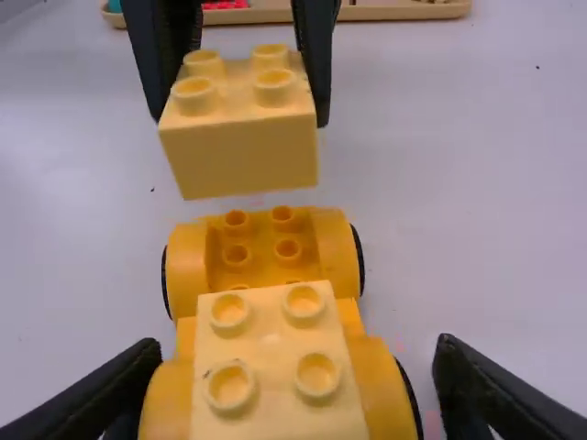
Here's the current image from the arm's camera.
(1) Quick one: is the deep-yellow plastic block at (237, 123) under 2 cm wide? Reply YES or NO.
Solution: NO
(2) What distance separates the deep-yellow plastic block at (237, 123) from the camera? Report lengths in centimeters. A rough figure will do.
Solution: approx. 7 cm
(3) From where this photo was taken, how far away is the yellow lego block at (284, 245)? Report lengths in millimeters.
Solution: approx. 110 mm
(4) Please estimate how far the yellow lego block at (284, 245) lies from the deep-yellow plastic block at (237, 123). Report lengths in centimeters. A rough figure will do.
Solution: approx. 5 cm
